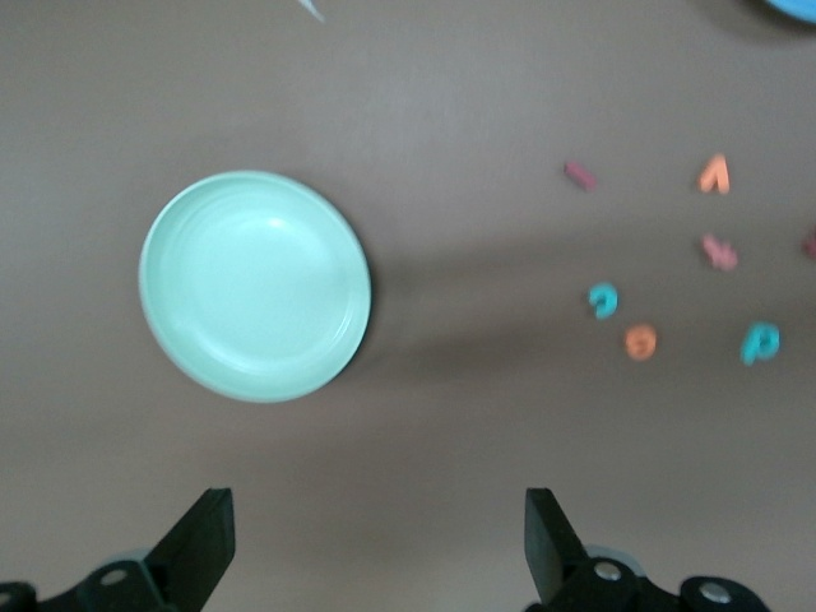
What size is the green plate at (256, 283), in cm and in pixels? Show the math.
Real size ≈ 19.7 cm
Opposite edges: (140, 286), (370, 286)
Apparent size = 370 - 140 = 230 px
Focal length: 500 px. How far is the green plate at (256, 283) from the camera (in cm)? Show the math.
Depth = focal length · real size / apparent size = 500 · 19.7 / 230 = 42.8 cm
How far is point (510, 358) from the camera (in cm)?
44.5
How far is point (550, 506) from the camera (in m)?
0.134
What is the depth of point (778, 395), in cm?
44.2
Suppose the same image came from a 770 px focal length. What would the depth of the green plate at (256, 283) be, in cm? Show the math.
Depth = focal length · real size / apparent size = 770 · 19.7 / 230 = 66.0 cm
